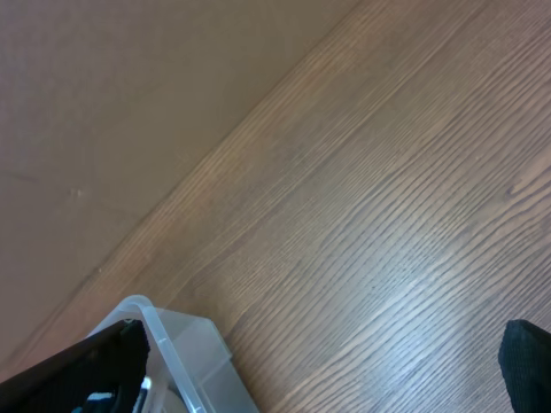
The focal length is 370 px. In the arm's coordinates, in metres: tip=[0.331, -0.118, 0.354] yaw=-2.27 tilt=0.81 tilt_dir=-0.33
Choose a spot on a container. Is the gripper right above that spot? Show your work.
Container: at (189, 371)
Spot straight below the gripper: (431, 329)
Error right in the picture: about -0.236 m
Error up in the picture: about -0.043 m
Picture right, in the arm's axes = (cos(yaw), sin(yaw)) = (cos(-2.27), sin(-2.27)) = (-0.644, -0.765)
Picture up, in the arm's axes = (-sin(yaw), cos(yaw)) = (0.765, -0.644)
Move = error right * picture right + error up * picture up = -0.236 * (-0.644, -0.765) + (-0.043) * (0.765, -0.644) = (0.119, 0.208) m
Target = tip + move = (0.331, -0.118) + (0.119, 0.208) = (0.450, 0.090) m
Length of the move = sqrt(0.119^2 + 0.208^2) = 0.240 m
Lined up (within 0.02 m)? 0.240 >= 0.02, so no
